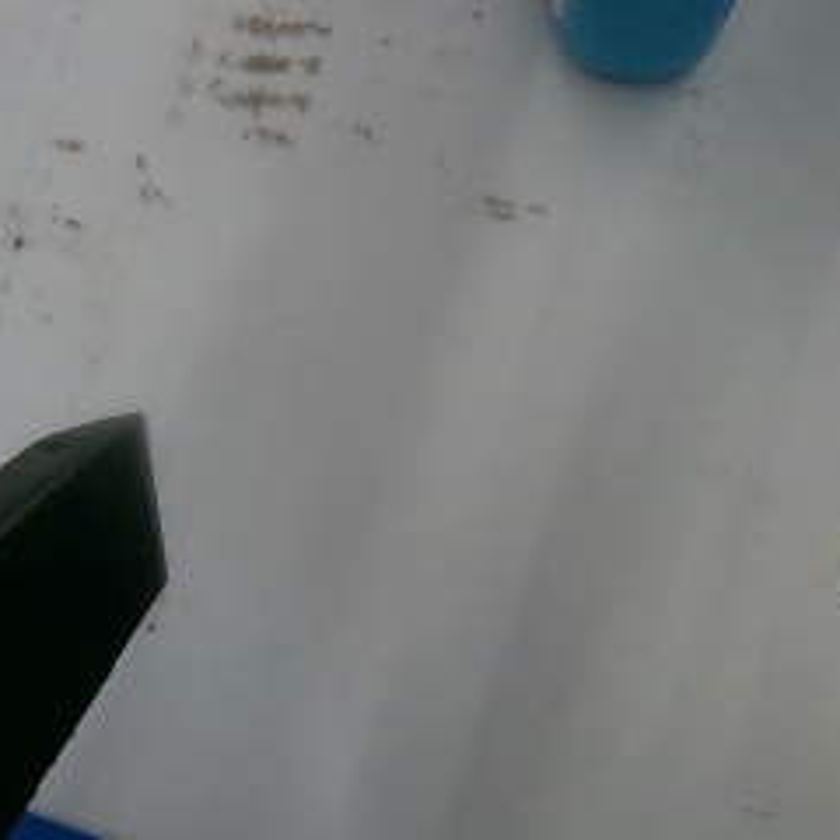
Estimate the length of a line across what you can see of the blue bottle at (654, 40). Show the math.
Physical size ≈ 3.8 cm
Edge pixels: (561, 40), (715, 40)
Size in pixels = 715 − 561 = 154 px
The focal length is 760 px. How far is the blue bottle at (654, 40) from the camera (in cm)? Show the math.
Distance = focal length × physical size ÷ size in pixels = 760 × 3.8 ÷ 154 = 18.8 cm
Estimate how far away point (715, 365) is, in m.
0.196
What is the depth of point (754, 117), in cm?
20.2
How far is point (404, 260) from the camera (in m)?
0.206
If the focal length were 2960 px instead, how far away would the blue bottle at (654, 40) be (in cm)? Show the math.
Distance = focal length × physical size ÷ size in pixels = 2960 × 3.8 ÷ 154 = 73.0 cm
